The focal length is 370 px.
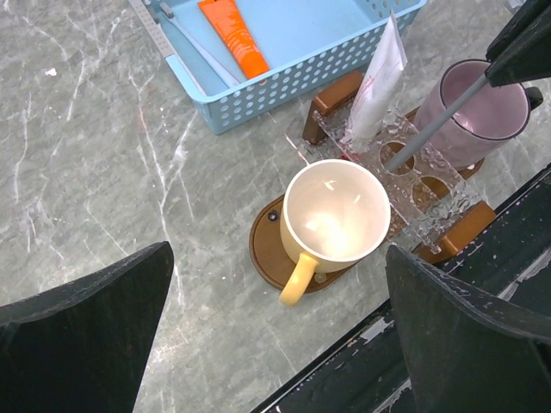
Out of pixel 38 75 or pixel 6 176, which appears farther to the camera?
pixel 38 75

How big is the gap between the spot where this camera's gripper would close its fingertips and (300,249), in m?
0.125

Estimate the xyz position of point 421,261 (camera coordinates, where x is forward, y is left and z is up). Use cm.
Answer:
(11.8, -4.8, -1.8)

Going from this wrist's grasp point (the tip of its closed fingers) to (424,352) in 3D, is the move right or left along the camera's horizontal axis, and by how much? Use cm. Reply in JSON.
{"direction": "right", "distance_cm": 4.1}

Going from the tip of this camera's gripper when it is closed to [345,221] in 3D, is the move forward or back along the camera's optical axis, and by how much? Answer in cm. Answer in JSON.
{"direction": "forward", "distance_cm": 20.1}

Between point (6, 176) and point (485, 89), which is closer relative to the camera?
point (485, 89)

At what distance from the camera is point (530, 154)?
45.3 cm

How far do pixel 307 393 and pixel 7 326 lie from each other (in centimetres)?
33.1

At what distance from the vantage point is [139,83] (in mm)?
448

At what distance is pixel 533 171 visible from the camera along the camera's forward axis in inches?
17.52

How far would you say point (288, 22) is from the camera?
1.604 ft

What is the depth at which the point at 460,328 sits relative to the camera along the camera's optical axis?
8.2 cm

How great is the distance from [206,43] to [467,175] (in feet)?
1.151

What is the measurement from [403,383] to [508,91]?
305 mm

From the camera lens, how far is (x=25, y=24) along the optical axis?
46.4 cm

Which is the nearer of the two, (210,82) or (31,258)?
(31,258)

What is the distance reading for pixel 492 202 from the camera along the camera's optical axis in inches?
16.81

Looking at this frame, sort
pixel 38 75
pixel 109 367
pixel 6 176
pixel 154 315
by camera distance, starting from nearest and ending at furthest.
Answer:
pixel 109 367 → pixel 154 315 → pixel 6 176 → pixel 38 75

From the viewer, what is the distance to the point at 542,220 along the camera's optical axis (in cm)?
42.3

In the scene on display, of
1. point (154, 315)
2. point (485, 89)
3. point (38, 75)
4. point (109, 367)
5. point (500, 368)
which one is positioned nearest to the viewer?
point (500, 368)

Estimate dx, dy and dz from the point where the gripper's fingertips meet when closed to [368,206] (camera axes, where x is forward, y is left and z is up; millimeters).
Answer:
(153, -75, 19)

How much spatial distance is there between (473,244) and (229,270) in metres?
0.273

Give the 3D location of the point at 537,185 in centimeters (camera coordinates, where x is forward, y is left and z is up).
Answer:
(43.8, -32.3, 2.6)

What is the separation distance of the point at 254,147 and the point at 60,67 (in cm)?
24.9

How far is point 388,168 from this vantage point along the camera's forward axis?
1.106 feet

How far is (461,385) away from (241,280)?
311 millimetres

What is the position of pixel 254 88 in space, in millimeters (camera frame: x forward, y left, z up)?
(377, 21, 119)
